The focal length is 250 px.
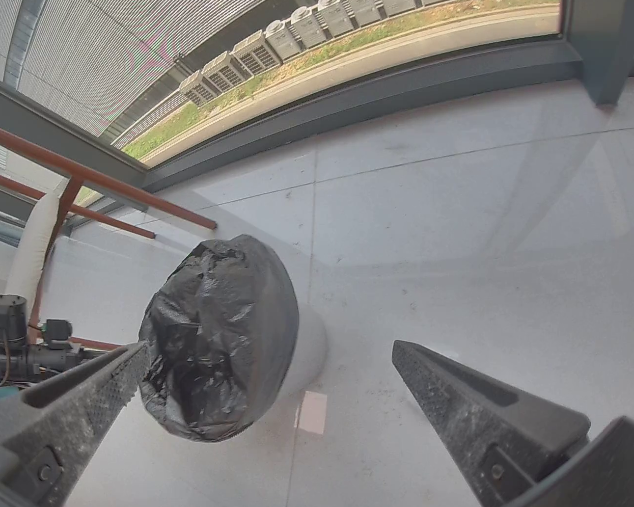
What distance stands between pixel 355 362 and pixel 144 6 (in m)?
0.82

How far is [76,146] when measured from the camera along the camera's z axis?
62.0 centimetres

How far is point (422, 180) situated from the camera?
0.47 metres

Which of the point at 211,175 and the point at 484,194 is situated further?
the point at 211,175

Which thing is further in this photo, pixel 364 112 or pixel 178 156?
pixel 178 156

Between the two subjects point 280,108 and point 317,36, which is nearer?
point 317,36

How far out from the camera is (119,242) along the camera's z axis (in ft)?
3.17

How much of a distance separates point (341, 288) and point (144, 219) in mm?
890

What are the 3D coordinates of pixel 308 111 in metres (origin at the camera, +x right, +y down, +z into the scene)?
(-0.013, -0.345, 0.570)

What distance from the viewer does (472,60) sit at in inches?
16.15

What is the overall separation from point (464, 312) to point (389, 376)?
0.16 m

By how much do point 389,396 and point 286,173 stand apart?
525 millimetres

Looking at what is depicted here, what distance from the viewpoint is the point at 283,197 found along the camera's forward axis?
60.3 centimetres

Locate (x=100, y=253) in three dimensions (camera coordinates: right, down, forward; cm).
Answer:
(-111.1, 2.9, 103.9)

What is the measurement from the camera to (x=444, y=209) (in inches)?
17.22

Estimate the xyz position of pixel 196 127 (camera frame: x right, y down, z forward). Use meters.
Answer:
(-0.376, -0.398, 0.690)

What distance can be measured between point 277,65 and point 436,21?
36.1cm

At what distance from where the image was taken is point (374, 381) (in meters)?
0.42

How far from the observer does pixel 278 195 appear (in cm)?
61.3

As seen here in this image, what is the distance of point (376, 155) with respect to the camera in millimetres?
521

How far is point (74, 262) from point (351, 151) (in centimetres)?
184.1
